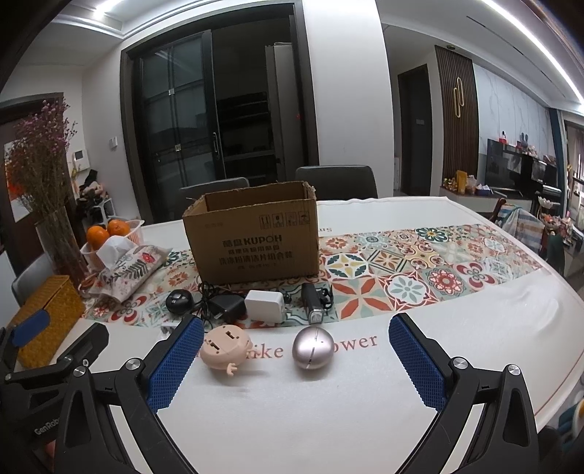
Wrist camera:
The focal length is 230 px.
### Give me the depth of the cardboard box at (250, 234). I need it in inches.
14.5 inches or so.

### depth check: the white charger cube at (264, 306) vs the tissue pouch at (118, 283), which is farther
The tissue pouch, it's more distant.

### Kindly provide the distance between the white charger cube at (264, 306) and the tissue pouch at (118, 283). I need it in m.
Somewhere around 0.332 meters.

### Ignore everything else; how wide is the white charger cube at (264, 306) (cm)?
Maybe 5.8 centimeters.

